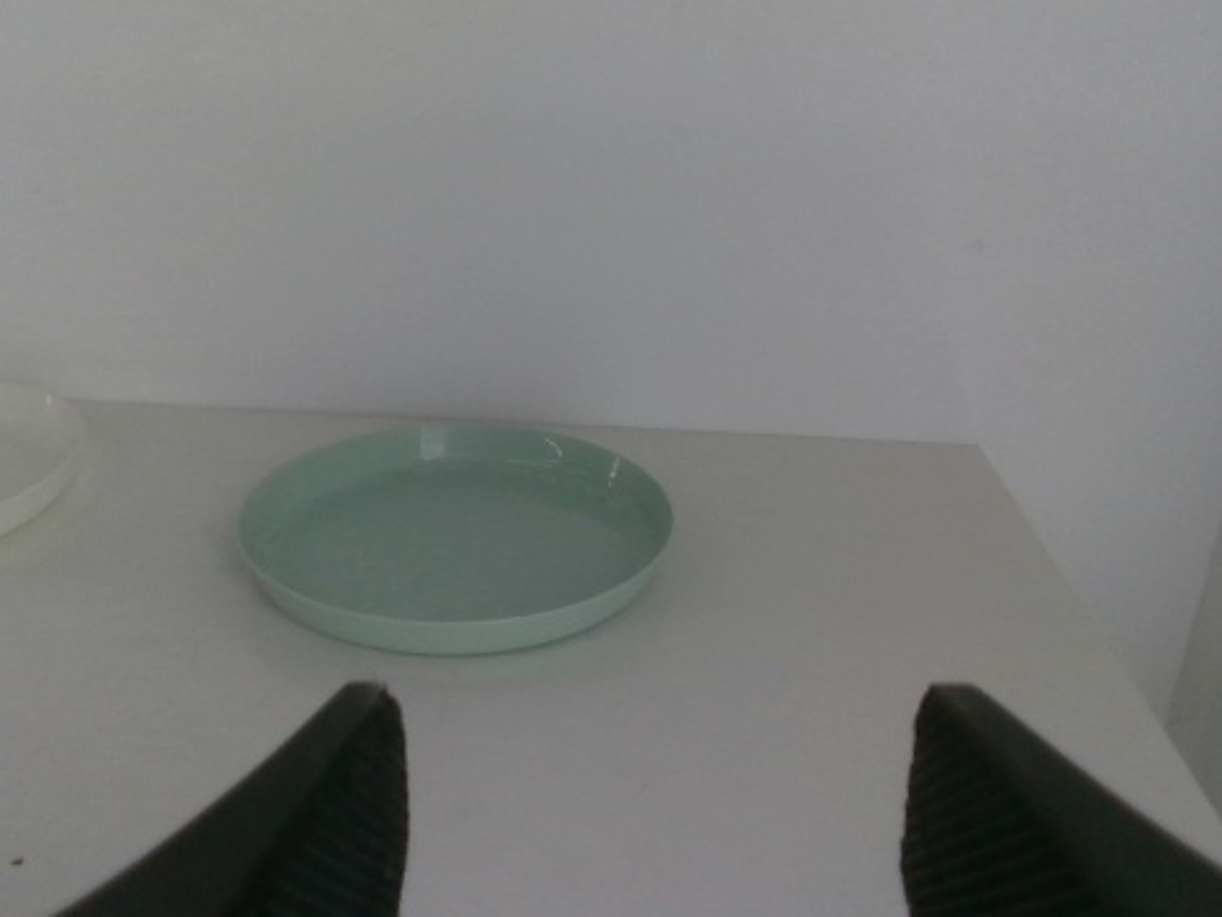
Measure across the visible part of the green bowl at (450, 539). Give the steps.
True size ~ 18.1 cm
Edge pixels: (241, 540), (667, 540)
Size in the image = 667 - 241 = 426 px
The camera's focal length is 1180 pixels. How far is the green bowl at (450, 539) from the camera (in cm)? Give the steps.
Depth = focal length * true size / size in the image = 1180 * 18.1 / 426 = 50.1 cm
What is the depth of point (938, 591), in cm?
50.3
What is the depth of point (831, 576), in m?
0.51
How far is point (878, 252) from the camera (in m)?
0.61
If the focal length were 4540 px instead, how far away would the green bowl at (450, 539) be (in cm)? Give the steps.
Depth = focal length * true size / size in the image = 4540 * 18.1 / 426 = 192.9 cm
